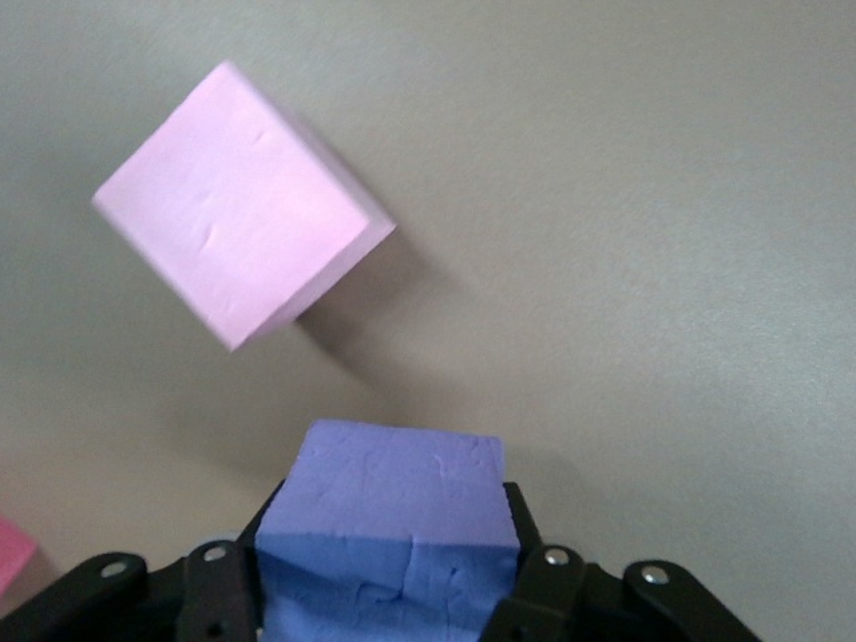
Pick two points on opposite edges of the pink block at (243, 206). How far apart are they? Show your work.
True size ≈ 6.2 cm
Edges: (166, 279), (313, 141)
Size in pixels = √((313 - 166)² + (279 - 141)²) = 202 px
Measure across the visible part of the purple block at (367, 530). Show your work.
True size ≈ 6.1 cm
Edges: (258, 530), (514, 530)
Size in pixels = 514 - 258 = 256 px
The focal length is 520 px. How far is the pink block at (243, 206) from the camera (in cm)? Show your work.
Depth = focal length × true size / size in pixels = 520 × 6.2 / 202 = 16.0 cm
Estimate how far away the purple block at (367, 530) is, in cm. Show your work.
Depth = focal length × true size / size in pixels = 520 × 6.1 / 256 = 12.4 cm
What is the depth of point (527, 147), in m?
0.20
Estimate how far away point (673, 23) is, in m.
0.19
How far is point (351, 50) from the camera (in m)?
0.20
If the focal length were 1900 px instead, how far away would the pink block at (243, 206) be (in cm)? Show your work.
Depth = focal length × true size / size in pixels = 1900 × 6.2 / 202 = 58.3 cm
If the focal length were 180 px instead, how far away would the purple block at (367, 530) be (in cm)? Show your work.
Depth = focal length × true size / size in pixels = 180 × 6.1 / 256 = 4.3 cm
